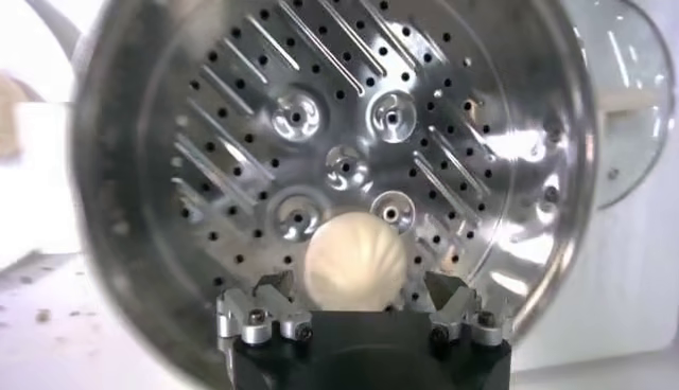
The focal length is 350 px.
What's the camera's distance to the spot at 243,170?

24.3 centimeters

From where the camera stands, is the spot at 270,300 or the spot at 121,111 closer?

the spot at 270,300

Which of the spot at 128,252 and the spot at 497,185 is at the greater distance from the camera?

the spot at 497,185

